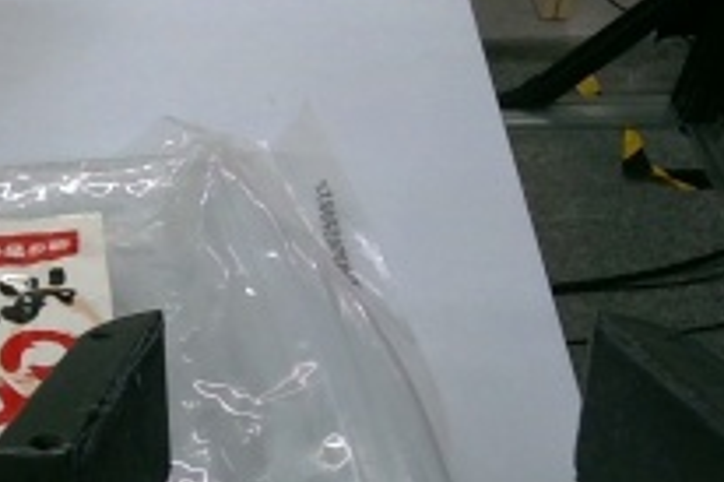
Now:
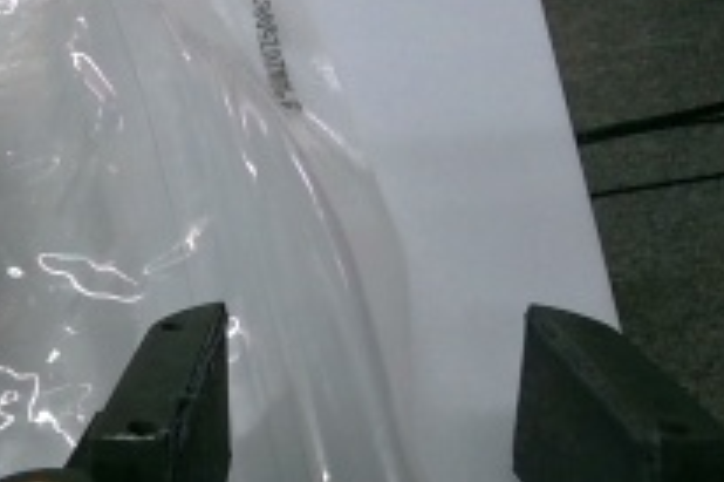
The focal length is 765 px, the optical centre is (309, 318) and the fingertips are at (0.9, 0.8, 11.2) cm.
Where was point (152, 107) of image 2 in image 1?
[261, 274]
